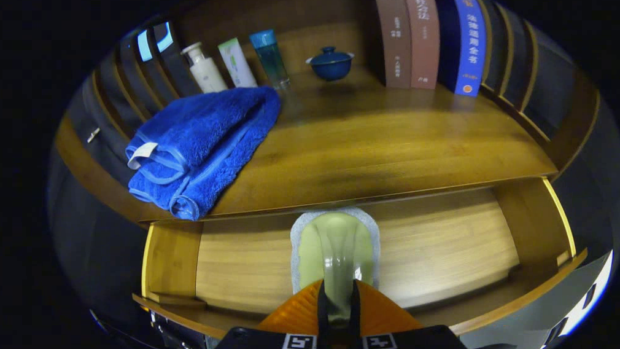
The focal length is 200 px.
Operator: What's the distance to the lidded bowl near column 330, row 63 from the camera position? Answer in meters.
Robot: About 0.253 meters from the camera.
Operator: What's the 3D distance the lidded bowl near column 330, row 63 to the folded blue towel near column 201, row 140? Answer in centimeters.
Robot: I get 21.4 centimeters.
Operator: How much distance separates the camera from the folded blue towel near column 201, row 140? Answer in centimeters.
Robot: The camera is 15.9 centimeters from the folded blue towel near column 201, row 140.
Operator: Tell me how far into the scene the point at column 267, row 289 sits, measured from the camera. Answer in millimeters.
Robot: 213 millimeters from the camera.
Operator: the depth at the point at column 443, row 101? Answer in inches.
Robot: Around 8.0 inches.
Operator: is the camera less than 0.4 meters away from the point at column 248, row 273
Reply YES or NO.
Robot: YES
